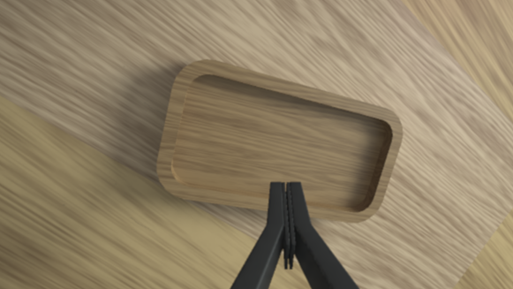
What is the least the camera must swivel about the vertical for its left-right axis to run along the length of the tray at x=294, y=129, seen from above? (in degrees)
14

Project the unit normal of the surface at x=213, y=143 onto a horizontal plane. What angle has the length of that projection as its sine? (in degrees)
0

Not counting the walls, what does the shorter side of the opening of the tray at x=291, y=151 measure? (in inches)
3

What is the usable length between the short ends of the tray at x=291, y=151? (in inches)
6

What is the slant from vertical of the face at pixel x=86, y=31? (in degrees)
90

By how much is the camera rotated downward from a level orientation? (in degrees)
73

